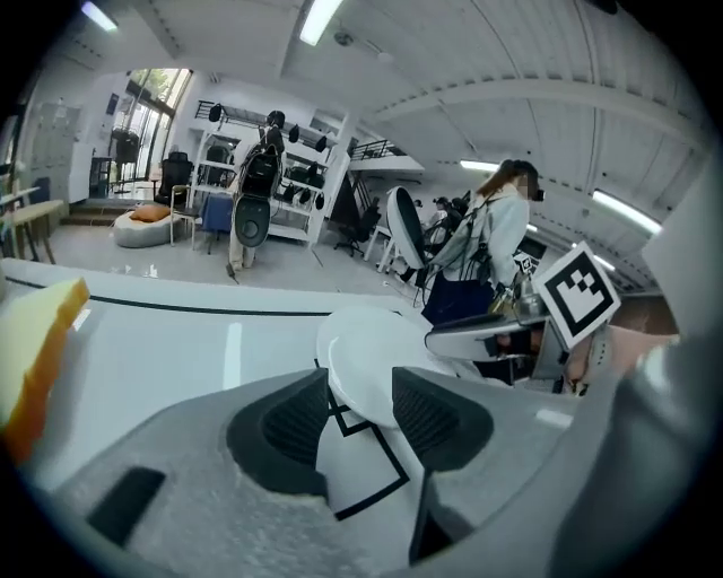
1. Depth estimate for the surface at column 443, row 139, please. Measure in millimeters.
Estimated at 2527 millimeters.
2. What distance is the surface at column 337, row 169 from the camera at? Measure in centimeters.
Maybe 271.1 centimeters.
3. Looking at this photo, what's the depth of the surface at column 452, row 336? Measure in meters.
Roughly 0.166 meters.
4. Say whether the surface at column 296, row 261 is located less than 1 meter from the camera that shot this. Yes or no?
no
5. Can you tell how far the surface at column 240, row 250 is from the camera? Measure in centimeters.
145.6 centimeters from the camera.
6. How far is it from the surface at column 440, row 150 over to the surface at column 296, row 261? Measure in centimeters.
Close to 381.7 centimeters.
